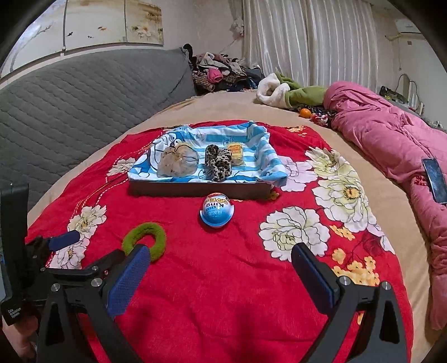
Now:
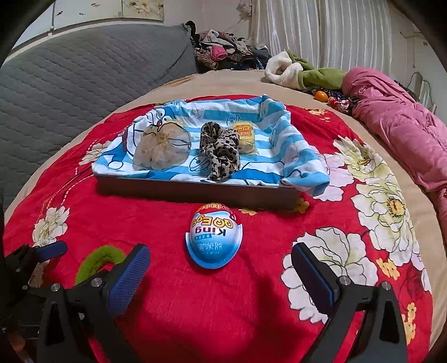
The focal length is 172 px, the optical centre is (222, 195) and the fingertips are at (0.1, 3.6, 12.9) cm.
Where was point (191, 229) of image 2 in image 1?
[204, 206]
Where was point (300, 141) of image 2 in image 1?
[271, 153]
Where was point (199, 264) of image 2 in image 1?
[208, 225]
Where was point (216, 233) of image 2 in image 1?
[218, 205]
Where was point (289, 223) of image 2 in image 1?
[264, 205]
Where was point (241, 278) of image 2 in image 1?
[234, 234]
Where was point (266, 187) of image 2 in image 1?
[248, 183]
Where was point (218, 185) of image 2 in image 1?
[218, 183]
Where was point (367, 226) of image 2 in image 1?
[323, 205]
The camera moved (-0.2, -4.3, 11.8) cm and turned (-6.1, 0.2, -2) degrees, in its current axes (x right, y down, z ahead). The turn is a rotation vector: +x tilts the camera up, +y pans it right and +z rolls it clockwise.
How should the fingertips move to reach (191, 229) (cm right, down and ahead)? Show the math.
Match in image 1: (204, 206)
Lens distortion: small
Without the rotation = (204, 206) rotated by (6.1, -0.2, 2) degrees = (203, 187)
Disparity in y = 187 - 229 = -42 px
Pixels from centre = 187 - 195 = -8 px
Depth = (focal length * move down - pixels from centre * move ahead) / disparity = (172 * (-4.3) - (-8) * 11.8) / (-42) = (-739.6 - (-94.4)) / (-42) = -645.2 / (-42) = 15.4 cm
Right of the camera = (x - centre x) * depth / focal length = (191 - 222) * 15.4 / 172 = -2.8 cm
Down from the camera = (y - centre y) * depth / focal length = (229 - 195) * 15.4 / 172 = 3.0 cm
From the fingertips = (right, down, depth) - fingertips = (-2.8, 3.0, 15.4) - (0.1, 3.6, 12.9) = (-2.9, -0.6, 2.5) cm
Would the fingertips close on that exact spot? no
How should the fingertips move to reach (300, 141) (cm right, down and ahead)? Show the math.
Match in image 1: (271, 153)
Lens distortion: too large to triangulate
Depth: about 20.9 cm
Right of the camera: about 10.7 cm
Down from the camera: about -7.4 cm
From the fingertips = (right, down, depth) - fingertips = (10.7, -7.4, 20.9) - (0.1, 3.6, 12.9) = (10.6, -11.0, 8.0) cm
Would the fingertips close on that exact spot? no
